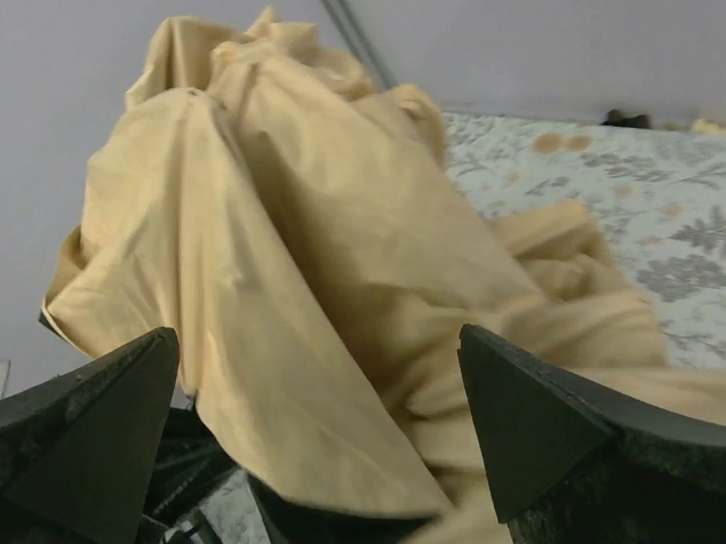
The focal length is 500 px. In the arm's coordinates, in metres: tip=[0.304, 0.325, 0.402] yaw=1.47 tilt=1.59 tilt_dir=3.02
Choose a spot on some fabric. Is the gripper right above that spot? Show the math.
Fabric: pixel (270, 270)
Spot straight below the gripper: (318, 336)
Error right in the picture ≈ -0.006 m
Error up in the picture ≈ 0.016 m
Picture right, in the arm's axes = (cos(yaw), sin(yaw)) = (cos(1.47), sin(1.47)) = (0.101, 0.995)
Picture up, in the arm's axes = (-sin(yaw), cos(yaw)) = (-0.995, 0.101)
Move = error right × picture right + error up × picture up = -0.006 × (0.101, 0.995) + 0.016 × (-0.995, 0.101) = (-0.017, -0.004) m
Goal = tip + move = (0.304, 0.325) + (-0.017, -0.004) = (0.287, 0.321) m
Length of the move = √((-0.017)² + (-0.004)²) = 0.017 m
Lined up (within 0.02 m)? 0.017 < 0.02, so yes
